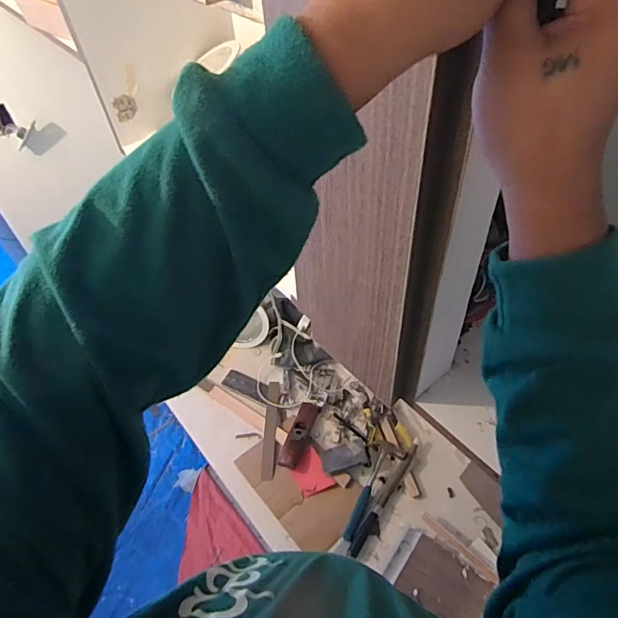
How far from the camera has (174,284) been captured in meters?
0.221

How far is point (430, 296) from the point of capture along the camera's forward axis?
450 millimetres

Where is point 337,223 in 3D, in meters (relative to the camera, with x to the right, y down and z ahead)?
(0.029, -0.088, 0.469)

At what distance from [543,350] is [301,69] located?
19.9 centimetres

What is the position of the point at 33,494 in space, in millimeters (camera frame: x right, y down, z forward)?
(-131, 88, 217)

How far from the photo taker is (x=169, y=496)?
2.062m

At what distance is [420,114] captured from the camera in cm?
31.7

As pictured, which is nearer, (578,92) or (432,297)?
(578,92)

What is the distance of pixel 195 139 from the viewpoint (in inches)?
7.57

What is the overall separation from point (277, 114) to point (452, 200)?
0.686 ft

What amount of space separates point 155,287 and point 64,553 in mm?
143

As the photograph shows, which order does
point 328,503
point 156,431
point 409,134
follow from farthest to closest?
point 156,431
point 328,503
point 409,134

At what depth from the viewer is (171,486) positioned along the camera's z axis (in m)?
2.086

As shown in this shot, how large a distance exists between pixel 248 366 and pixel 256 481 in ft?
1.136

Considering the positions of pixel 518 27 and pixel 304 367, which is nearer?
pixel 518 27

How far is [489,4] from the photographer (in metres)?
0.194

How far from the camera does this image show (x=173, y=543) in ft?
6.438

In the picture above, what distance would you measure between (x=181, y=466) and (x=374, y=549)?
1.338 meters

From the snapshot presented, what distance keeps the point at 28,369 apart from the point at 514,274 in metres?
0.260

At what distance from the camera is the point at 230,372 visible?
1361mm

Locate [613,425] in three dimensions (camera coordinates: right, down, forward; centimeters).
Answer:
(16.9, 6.5, 25.4)

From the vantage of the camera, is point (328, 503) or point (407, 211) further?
point (328, 503)

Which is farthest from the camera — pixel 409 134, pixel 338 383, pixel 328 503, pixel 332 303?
pixel 338 383
